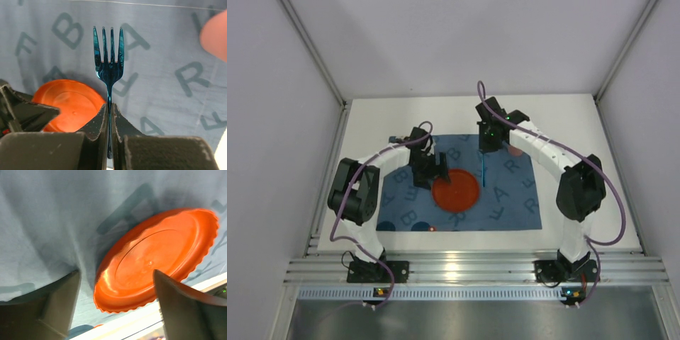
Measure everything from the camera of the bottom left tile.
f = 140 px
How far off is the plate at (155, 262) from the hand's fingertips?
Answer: 2.7 in
